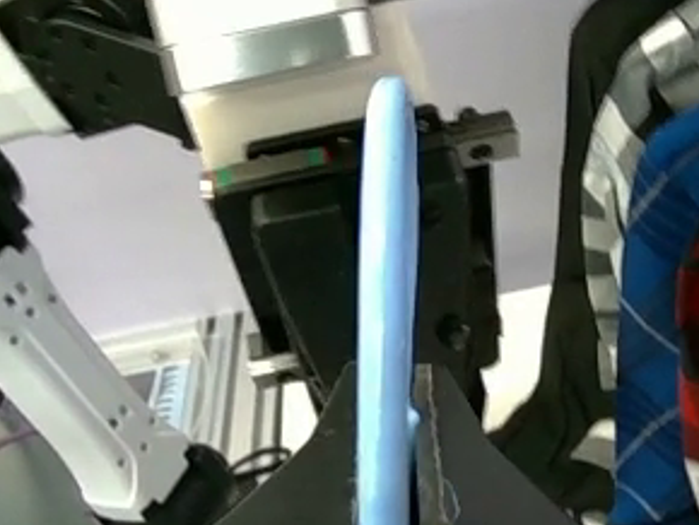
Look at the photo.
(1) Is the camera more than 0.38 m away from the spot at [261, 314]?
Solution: no
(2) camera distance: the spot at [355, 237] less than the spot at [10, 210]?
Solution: yes
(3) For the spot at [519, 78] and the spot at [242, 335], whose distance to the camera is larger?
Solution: spot at [242, 335]
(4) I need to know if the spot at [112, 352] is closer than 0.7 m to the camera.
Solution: no
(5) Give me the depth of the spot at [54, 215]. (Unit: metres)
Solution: 0.897
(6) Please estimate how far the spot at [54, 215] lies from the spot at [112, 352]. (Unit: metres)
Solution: 0.164
